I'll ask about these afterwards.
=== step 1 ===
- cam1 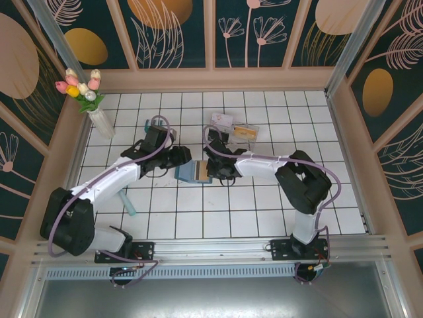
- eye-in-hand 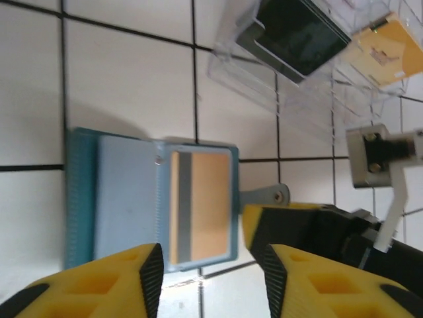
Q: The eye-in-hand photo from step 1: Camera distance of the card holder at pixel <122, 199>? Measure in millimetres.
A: 153
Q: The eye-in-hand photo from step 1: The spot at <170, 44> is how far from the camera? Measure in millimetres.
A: 212
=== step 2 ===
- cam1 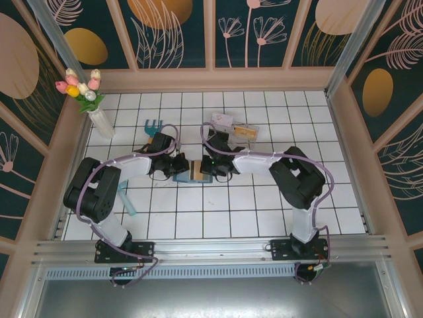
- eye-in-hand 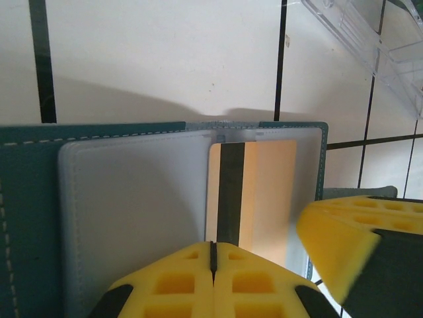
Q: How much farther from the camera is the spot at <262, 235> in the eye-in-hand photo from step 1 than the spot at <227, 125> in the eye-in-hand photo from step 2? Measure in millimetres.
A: 79
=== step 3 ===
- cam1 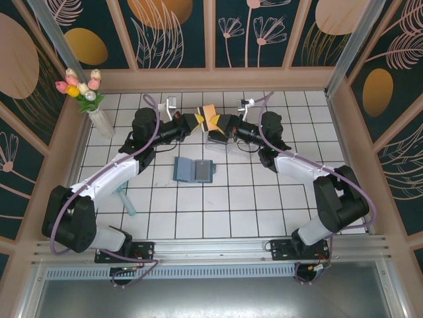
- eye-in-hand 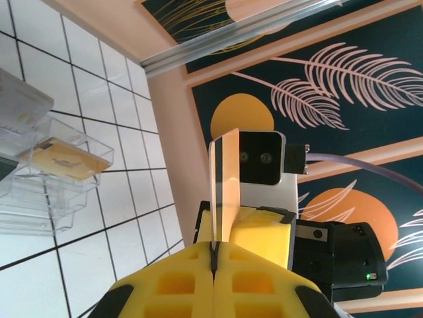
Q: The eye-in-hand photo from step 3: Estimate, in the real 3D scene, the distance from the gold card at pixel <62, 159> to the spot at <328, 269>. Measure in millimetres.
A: 284
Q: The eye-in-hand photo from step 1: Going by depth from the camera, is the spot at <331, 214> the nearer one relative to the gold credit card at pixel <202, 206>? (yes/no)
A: Yes
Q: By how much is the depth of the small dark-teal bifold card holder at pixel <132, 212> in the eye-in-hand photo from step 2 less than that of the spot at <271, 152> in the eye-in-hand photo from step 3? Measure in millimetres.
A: 116
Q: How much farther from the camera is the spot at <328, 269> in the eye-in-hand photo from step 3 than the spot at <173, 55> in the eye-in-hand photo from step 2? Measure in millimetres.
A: 80
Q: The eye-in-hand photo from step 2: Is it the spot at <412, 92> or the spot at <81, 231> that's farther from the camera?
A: spot at <412, 92>
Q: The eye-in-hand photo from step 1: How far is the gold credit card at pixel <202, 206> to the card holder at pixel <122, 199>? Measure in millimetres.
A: 76
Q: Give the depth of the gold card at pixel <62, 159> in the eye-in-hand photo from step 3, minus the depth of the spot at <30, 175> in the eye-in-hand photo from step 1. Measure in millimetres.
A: 133
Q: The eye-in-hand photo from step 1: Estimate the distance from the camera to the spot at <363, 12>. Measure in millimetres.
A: 223
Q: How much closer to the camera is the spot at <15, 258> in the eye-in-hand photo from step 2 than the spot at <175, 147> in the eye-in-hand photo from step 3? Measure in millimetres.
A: 728
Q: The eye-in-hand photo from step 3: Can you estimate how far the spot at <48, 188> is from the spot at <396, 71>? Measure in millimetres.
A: 784
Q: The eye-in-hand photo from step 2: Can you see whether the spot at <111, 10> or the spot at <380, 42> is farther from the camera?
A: spot at <380, 42>
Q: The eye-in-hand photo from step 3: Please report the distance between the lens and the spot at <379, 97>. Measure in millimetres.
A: 650
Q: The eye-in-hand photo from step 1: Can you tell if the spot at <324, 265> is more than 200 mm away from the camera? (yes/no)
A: No
